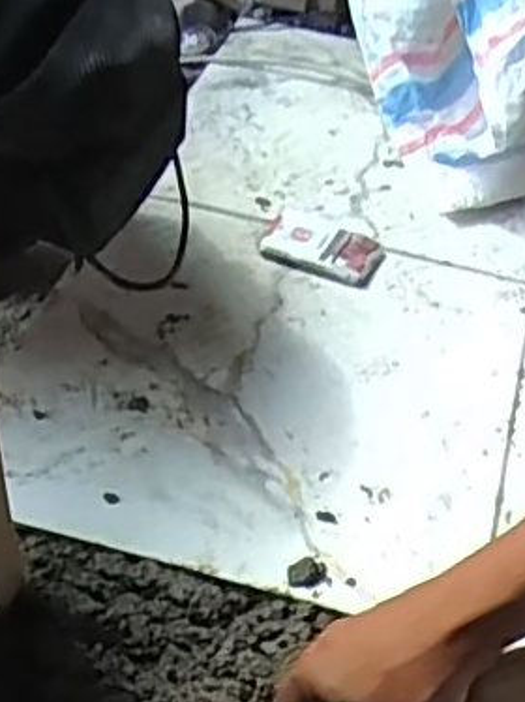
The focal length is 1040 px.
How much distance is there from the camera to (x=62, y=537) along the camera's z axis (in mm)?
712

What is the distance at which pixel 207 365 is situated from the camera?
83.3 centimetres

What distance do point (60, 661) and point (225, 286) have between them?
0.39m

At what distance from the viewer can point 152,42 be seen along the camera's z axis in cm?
71.8

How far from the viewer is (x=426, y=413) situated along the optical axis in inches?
32.16

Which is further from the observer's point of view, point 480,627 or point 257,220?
point 257,220

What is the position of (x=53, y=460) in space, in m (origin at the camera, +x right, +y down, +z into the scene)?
(-0.152, 0.080, 0.757)

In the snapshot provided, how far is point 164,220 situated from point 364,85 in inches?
14.56

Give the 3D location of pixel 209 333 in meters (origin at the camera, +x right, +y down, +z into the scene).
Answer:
(-0.044, -0.014, 0.872)

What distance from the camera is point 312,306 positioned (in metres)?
0.90

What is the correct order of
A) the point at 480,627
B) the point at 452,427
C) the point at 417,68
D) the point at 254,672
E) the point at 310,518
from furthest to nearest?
the point at 417,68 → the point at 452,427 → the point at 310,518 → the point at 254,672 → the point at 480,627

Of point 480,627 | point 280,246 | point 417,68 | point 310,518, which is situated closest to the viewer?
point 480,627

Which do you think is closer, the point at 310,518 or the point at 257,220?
the point at 310,518

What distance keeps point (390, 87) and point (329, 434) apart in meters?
0.43

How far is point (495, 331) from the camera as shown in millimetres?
896

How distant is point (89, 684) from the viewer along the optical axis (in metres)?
0.63

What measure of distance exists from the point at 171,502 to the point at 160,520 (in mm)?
18

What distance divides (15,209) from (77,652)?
0.28 meters

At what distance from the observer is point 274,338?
86.8 cm

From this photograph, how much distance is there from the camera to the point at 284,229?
96.4cm

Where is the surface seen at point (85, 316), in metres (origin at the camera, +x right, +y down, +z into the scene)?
(-0.146, -0.028, 0.868)

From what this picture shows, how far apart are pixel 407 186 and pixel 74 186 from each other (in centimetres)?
43.0

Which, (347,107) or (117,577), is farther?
(347,107)
